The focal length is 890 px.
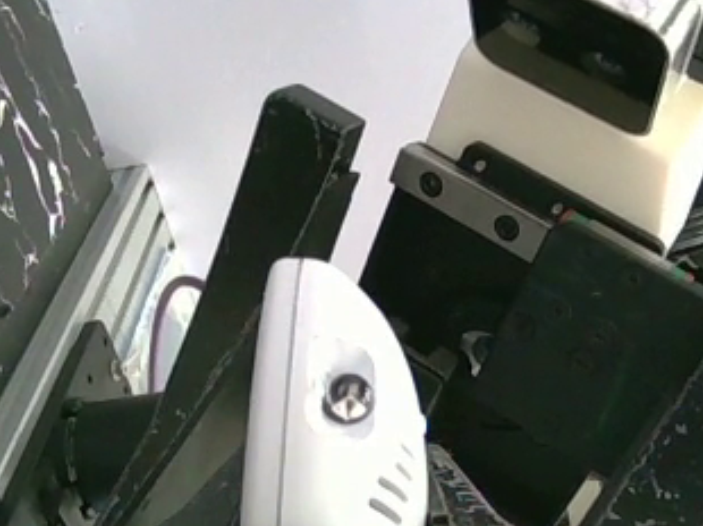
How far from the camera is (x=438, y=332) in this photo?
21.9 cm

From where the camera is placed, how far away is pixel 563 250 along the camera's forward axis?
0.186 meters

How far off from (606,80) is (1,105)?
0.419 meters

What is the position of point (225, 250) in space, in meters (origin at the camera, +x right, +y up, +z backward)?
(-0.028, 0.002, -0.198)

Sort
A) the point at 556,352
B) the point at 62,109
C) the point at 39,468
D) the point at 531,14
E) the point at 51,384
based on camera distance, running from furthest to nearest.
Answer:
the point at 62,109, the point at 51,384, the point at 39,468, the point at 556,352, the point at 531,14

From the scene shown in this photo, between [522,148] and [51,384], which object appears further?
[51,384]

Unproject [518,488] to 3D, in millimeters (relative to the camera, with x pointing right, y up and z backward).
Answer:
(41, -56, -215)

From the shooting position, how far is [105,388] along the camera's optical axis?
55.7 cm

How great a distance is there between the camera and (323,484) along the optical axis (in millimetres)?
86

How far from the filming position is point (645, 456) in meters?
0.170

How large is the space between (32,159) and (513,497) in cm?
41.5

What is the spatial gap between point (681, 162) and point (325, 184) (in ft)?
0.243

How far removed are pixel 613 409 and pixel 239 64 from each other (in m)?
0.555

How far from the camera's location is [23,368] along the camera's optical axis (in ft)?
1.610

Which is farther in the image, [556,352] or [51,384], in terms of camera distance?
[51,384]

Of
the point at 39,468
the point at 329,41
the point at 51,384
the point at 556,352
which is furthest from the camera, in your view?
the point at 329,41

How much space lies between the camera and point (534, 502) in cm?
21.4

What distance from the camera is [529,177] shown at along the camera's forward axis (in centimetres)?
19.8

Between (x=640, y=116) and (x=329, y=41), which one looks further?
(x=329, y=41)

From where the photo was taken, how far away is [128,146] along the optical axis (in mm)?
729

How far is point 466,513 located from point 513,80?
0.374 feet

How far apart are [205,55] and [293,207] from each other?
527mm

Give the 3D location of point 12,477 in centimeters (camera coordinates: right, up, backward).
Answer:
(-17.0, -10.8, -43.5)
